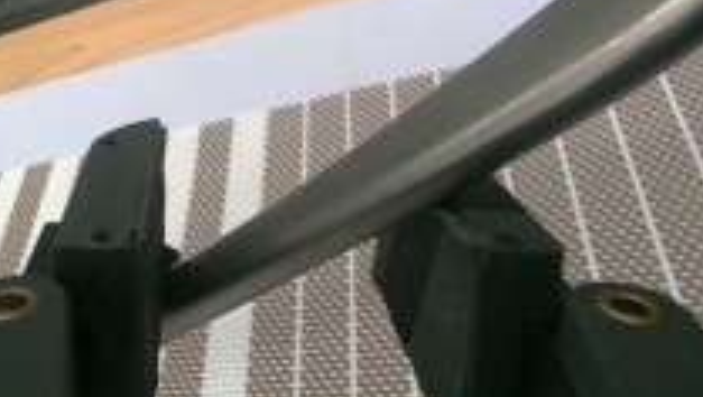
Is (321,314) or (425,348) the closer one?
(425,348)

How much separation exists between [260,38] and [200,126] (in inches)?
1.62

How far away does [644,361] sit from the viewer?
0.070 metres

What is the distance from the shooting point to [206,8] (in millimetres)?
308

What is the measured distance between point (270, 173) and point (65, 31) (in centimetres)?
18.4

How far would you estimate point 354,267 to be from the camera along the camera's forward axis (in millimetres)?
184

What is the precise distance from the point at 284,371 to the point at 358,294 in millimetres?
25

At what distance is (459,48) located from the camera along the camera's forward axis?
0.721 ft

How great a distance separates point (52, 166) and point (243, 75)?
75mm

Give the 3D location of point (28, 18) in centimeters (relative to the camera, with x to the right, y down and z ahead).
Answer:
(-80.5, -45.0, 169.9)

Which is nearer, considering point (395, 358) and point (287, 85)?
point (395, 358)

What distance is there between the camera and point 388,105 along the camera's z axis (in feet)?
0.702

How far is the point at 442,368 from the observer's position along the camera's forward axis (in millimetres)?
88

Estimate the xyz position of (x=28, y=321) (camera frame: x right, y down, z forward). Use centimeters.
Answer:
(-3.0, 1.2, 6.5)

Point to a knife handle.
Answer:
[506, 85]

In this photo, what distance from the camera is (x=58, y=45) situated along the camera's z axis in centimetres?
33.0

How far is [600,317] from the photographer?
7.5cm

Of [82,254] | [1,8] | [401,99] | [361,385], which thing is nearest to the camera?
[82,254]
